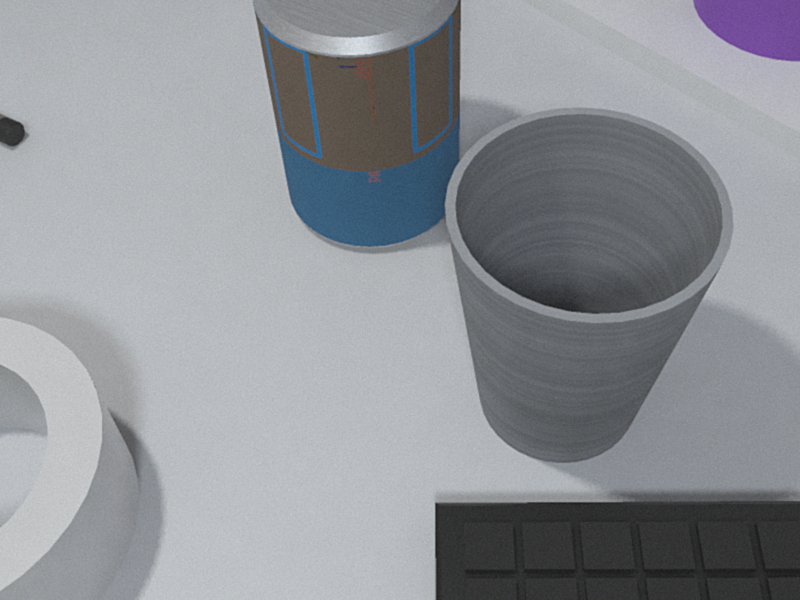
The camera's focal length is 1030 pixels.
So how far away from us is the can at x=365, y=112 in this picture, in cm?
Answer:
36.5 cm
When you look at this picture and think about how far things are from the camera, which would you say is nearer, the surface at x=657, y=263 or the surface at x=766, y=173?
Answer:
the surface at x=657, y=263
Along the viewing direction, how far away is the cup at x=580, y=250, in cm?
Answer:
36.6 cm
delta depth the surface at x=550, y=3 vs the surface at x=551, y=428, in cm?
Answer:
16.6 cm
